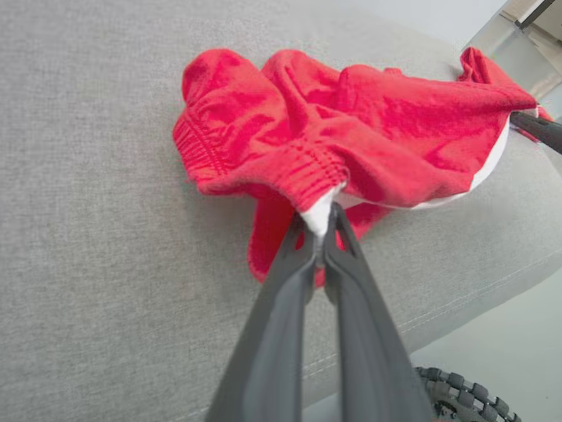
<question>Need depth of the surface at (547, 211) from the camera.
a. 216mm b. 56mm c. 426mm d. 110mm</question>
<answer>c. 426mm</answer>
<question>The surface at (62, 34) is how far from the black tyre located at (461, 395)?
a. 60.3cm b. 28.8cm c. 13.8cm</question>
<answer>a. 60.3cm</answer>
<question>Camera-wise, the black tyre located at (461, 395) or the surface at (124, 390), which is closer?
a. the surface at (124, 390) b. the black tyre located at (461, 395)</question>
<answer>a. the surface at (124, 390)</answer>
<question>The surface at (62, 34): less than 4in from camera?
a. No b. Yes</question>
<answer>a. No</answer>
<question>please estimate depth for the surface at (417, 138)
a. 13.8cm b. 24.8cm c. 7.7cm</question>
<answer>b. 24.8cm</answer>
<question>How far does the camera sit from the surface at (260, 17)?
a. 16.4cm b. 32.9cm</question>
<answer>b. 32.9cm</answer>
